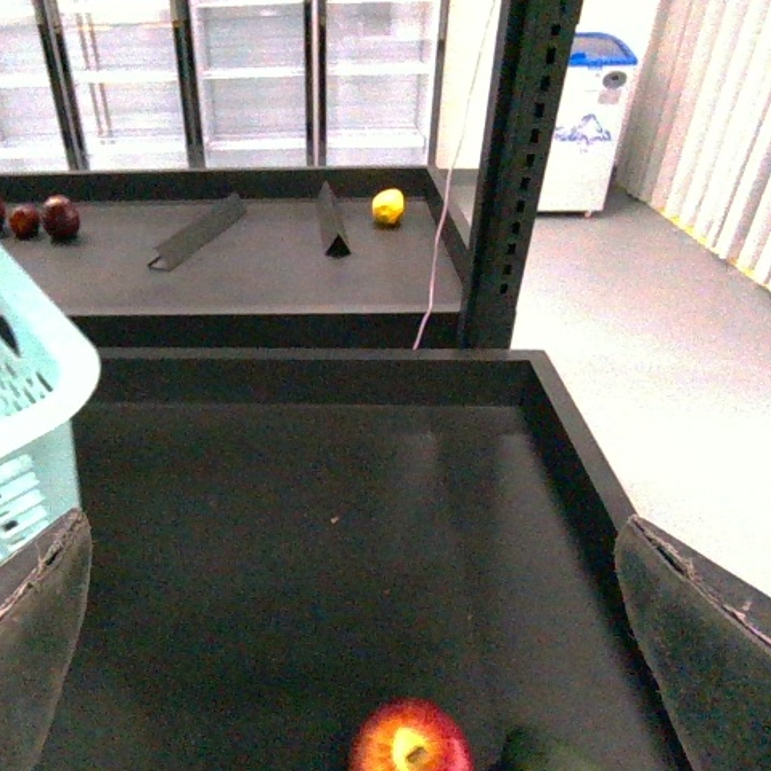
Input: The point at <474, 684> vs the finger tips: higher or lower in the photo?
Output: In the photo, the point at <474, 684> appears lower than the finger tips.
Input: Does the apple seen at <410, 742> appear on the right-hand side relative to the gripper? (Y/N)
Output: Y
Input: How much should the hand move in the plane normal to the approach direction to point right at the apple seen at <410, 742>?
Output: Shift 61 mm right and 322 mm down.
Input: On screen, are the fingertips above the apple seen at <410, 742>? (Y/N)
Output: Y.
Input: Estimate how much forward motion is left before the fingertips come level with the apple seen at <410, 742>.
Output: About 161 mm along the axis.
